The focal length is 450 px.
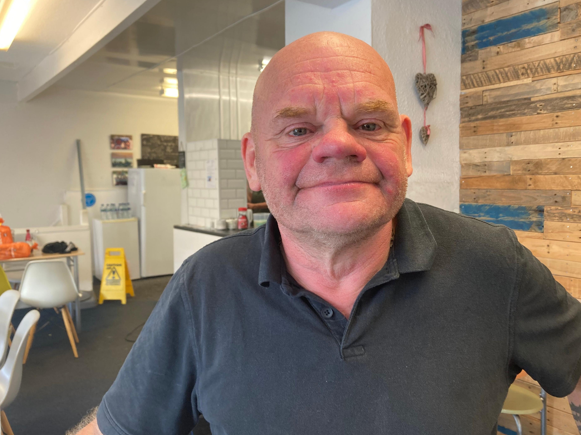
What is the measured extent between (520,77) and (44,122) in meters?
7.00

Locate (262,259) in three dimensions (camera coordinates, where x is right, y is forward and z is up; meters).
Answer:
(-0.06, 0.96, -0.09)

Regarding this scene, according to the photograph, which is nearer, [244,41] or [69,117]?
[244,41]

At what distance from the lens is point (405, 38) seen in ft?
7.70

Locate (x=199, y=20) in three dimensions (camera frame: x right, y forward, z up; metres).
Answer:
(-0.79, 3.95, 1.73)

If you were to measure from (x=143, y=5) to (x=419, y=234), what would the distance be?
8.93 ft

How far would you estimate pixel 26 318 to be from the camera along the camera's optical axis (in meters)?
2.43

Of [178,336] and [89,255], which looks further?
[89,255]

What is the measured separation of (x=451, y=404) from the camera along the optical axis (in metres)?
0.82

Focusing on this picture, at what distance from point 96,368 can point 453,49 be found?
12.2 ft

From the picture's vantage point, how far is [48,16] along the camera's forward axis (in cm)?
381

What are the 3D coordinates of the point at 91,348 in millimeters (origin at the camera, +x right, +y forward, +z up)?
(-1944, 4415, -1277)

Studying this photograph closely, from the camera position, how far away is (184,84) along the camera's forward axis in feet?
18.1

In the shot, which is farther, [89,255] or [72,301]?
[89,255]

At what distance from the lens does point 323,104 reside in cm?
86

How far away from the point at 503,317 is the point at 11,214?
765 cm

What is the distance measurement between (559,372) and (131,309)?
544 cm

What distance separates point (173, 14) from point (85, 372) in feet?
10.3

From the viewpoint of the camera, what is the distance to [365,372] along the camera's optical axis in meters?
0.83

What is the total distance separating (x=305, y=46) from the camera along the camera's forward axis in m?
0.93

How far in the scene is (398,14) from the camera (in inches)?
90.8

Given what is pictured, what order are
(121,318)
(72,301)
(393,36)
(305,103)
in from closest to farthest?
(305,103) < (393,36) < (72,301) < (121,318)

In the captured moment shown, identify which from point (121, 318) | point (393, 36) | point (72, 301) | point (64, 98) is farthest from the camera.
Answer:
point (64, 98)
